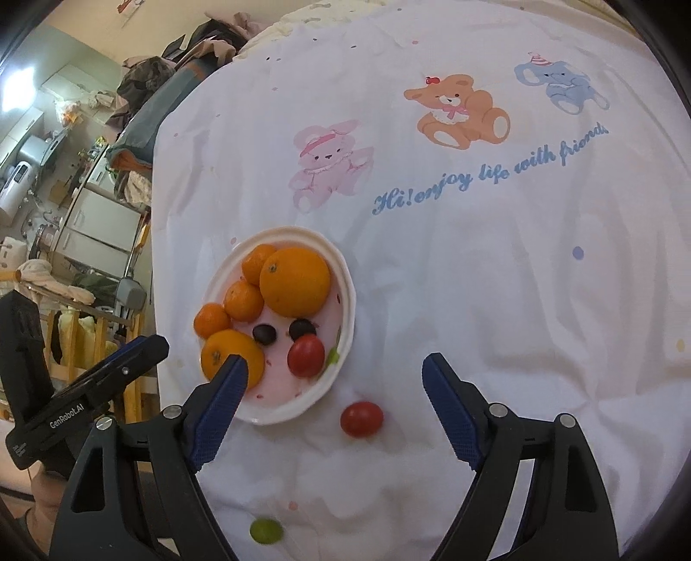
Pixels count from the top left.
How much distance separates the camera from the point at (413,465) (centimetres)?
roughly 15 cm
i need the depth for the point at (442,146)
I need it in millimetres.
roughly 220 mm
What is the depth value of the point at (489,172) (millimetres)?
roughly 192 mm
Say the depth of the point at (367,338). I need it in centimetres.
roughly 21 cm
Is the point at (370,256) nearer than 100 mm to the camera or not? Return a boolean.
false
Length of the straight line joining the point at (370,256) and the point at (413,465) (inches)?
roughly 7 in
